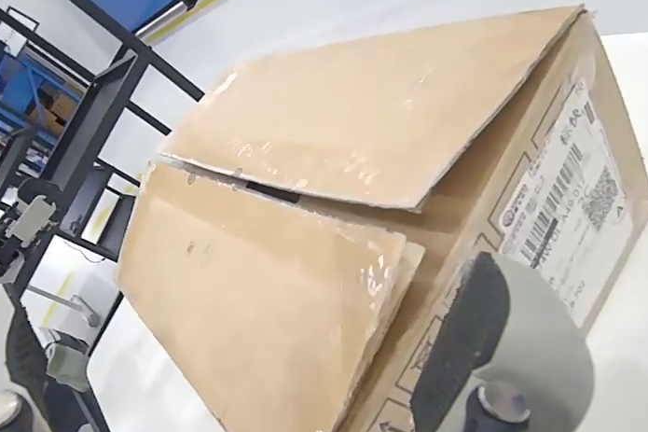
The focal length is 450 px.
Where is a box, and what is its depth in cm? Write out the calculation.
Location: (311, 219)
Edges: (204, 401), (590, 19)
Apparent span = sqrt((590 - 204)^2 + (401 - 19)^2) = 543 px
Actual span ≈ 26.1 cm
Distance from the camera = focal length * actual span / apparent span = 450 * 26.1 / 543 = 21.6 cm
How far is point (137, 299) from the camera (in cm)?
37.0
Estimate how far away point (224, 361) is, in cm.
25.2
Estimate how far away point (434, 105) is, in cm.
20.5
